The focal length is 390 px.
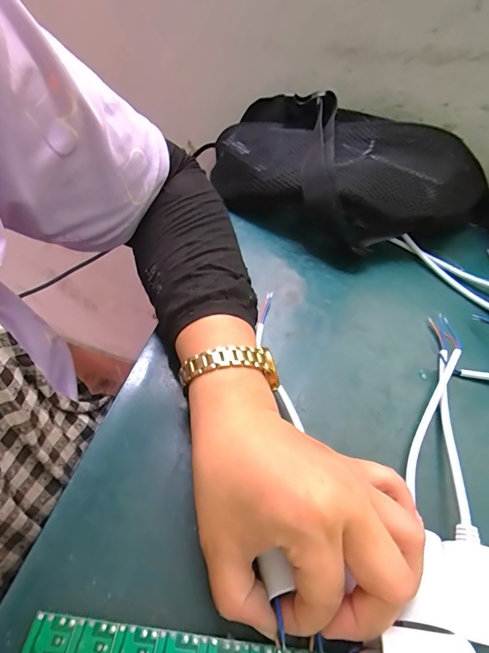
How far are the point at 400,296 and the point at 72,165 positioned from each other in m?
0.269

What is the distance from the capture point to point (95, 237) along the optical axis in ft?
0.924

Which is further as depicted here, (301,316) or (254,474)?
(301,316)

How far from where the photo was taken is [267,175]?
1.232 feet

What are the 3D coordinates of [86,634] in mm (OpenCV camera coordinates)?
(-76, 147, 182)

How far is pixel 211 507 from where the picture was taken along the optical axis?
0.601 feet

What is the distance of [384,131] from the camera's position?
0.380 metres

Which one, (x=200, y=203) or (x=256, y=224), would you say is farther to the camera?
(x=256, y=224)

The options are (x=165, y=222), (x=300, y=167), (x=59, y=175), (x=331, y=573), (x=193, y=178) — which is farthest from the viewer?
(x=300, y=167)

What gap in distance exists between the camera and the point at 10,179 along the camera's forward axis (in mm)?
209

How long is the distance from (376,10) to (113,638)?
0.506 meters

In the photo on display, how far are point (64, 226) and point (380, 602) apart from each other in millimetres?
273

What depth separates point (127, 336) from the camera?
3.199 feet

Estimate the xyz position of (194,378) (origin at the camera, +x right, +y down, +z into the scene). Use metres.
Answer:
(-0.029, 0.030, 0.222)

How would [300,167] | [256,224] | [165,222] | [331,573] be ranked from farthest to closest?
[256,224] → [300,167] → [165,222] → [331,573]

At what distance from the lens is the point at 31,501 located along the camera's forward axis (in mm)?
227

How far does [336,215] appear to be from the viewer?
342 millimetres

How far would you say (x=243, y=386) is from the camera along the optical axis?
217 mm

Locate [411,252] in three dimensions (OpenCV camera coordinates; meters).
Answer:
(0.160, -0.071, 0.374)

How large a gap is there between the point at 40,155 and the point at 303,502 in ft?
0.735

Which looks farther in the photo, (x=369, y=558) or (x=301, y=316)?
(x=301, y=316)

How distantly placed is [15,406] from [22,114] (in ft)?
0.491

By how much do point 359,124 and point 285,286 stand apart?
0.617ft
